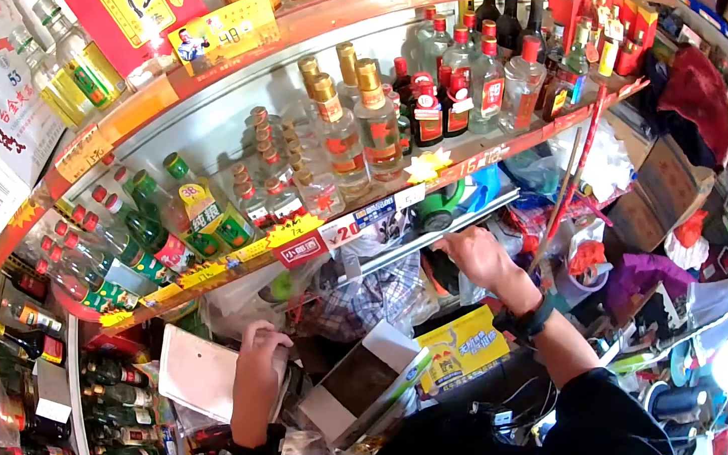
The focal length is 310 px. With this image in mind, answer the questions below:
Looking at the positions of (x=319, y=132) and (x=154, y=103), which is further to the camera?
(x=319, y=132)

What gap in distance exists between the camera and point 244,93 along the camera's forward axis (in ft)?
2.053

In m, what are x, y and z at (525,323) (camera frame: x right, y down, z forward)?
(0.242, 0.138, 0.395)

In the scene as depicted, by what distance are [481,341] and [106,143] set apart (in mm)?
1462

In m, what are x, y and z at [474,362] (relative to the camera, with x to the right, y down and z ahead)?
(0.509, 0.595, 1.230)

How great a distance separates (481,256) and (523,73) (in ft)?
1.319

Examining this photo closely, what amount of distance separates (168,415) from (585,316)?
1911 mm

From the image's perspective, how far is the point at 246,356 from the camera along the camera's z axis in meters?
0.391

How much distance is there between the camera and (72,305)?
2.229 feet

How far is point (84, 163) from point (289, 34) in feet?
0.978

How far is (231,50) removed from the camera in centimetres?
26.2

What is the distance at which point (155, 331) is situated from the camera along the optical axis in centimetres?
102.0

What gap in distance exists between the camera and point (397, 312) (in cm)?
103.6

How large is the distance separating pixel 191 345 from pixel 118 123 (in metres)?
0.680

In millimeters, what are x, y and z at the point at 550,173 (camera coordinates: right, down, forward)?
(655, -191, 925)

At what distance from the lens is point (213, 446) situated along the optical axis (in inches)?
28.40

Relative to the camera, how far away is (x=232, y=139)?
2.339 ft

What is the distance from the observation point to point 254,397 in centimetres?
36.3

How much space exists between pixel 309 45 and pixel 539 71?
502 mm
